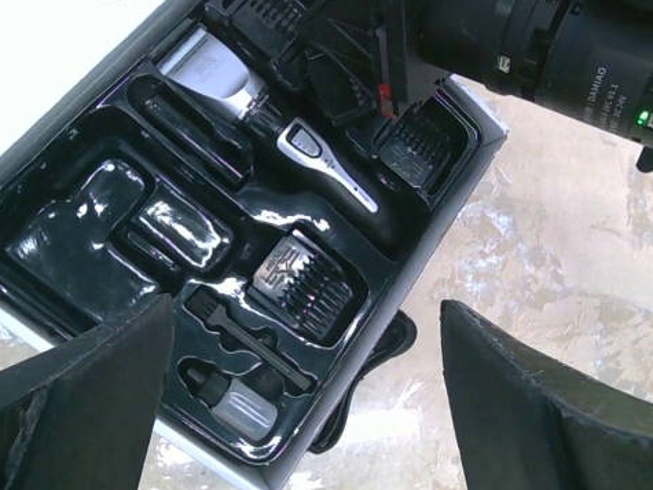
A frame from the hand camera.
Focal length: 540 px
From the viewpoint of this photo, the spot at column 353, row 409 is 364 millimetres away.
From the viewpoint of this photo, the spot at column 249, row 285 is 298 millimetres away.
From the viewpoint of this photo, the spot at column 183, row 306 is 283 millimetres away.
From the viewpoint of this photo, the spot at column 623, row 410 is 76 millimetres away.
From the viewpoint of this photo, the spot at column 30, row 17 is 260 millimetres away.
